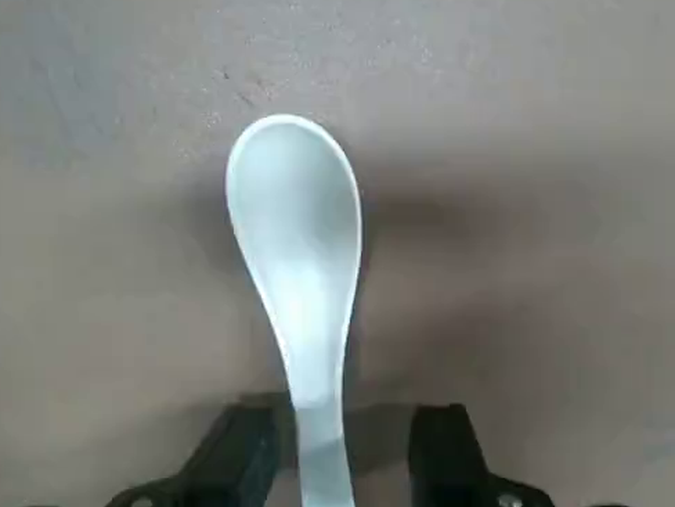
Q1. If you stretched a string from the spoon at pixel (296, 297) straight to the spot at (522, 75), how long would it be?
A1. In the real scene, the spoon at pixel (296, 297) and the spot at (522, 75) are separated by 0.090 m, point to point.

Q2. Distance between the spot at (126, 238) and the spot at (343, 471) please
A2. Going straight from the spot at (126, 238) to the spot at (343, 471) covers 0.099 m.

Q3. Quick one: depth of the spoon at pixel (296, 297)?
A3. The distance from the camera to the spoon at pixel (296, 297) is 0.158 m.

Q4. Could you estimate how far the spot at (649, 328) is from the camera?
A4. The spot at (649, 328) has a depth from the camera of 0.160 m.

